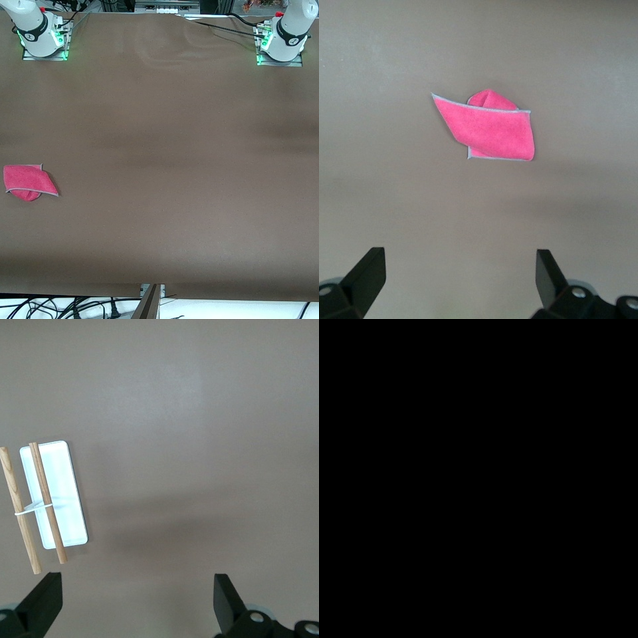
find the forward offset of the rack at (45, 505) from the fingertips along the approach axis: Approximately 0.320 meters
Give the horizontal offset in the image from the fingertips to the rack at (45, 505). Left 0.199 meters
